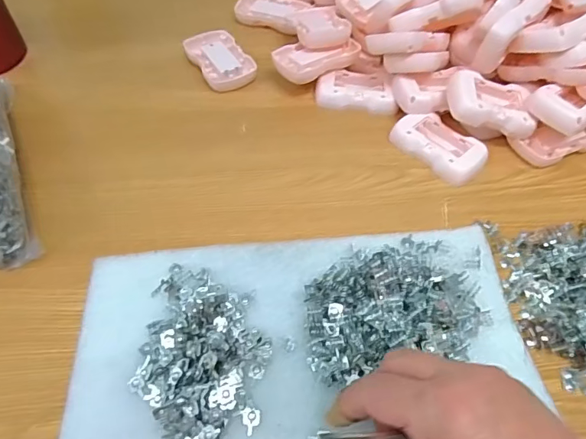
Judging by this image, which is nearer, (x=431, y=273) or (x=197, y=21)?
(x=431, y=273)

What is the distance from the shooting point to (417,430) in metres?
0.206

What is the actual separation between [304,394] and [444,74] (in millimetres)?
343

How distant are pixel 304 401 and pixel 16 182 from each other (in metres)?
0.281

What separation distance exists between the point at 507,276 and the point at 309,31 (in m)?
0.307

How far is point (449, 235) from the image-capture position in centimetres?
36.3

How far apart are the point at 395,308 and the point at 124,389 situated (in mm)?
180

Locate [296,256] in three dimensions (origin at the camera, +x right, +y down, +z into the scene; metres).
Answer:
(0.003, 0.029, 0.345)

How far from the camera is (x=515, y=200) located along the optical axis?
0.402 meters

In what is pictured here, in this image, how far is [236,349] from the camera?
295mm

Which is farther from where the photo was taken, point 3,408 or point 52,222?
point 52,222

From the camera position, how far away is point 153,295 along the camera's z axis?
1.050 feet

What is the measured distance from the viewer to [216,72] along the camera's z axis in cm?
47.5

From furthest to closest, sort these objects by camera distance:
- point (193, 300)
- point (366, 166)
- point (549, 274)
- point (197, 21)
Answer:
point (197, 21) > point (366, 166) > point (549, 274) > point (193, 300)

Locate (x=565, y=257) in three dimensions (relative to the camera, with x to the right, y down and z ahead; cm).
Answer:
(21.5, 3.0, 35.2)

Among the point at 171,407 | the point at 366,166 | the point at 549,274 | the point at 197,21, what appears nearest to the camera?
the point at 171,407

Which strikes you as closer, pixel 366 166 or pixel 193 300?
pixel 193 300

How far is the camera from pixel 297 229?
37.3 centimetres

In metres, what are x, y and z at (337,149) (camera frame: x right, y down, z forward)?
(0.043, -0.067, 0.425)

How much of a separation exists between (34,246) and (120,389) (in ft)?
0.460

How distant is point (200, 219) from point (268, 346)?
0.412ft

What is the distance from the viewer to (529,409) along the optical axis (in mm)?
204

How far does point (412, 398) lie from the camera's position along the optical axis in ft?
0.693
